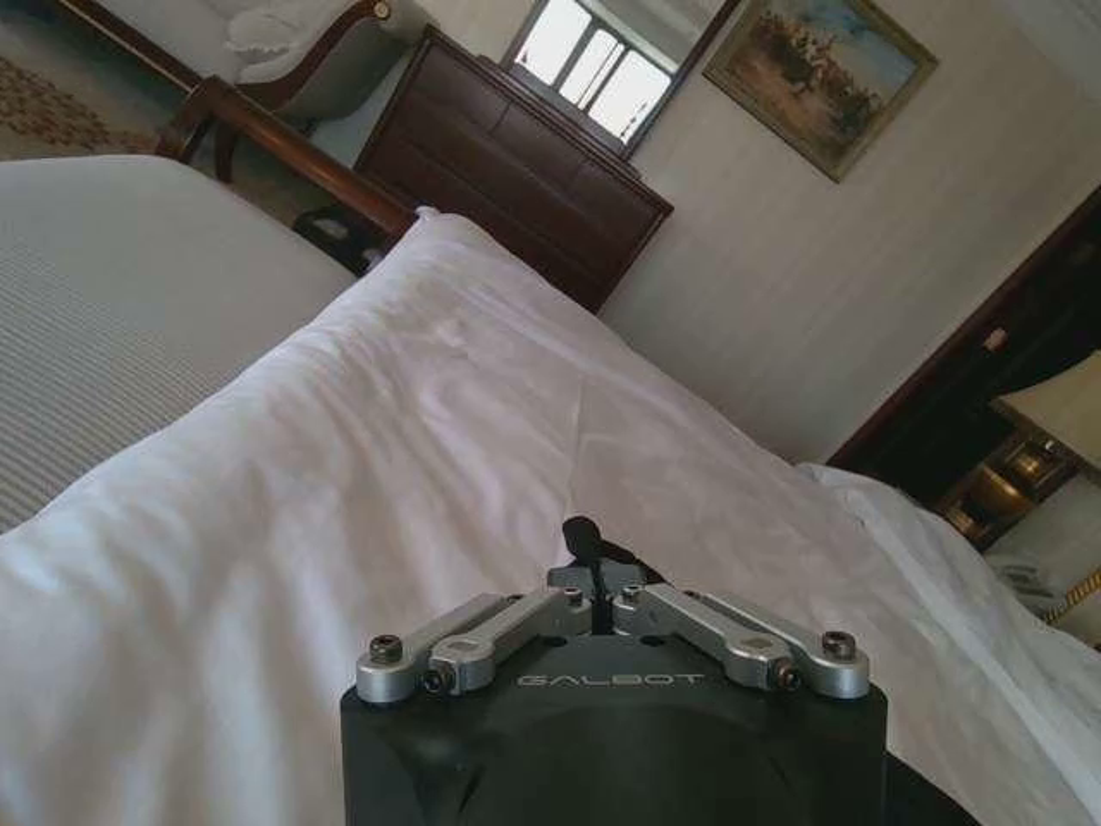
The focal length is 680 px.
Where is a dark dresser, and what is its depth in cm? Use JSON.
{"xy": [465, 141], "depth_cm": 266.0}
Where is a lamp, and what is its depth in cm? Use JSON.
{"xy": [1060, 408], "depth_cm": 207.5}
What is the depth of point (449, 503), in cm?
56.3
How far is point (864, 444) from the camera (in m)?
3.475
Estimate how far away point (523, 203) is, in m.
2.746
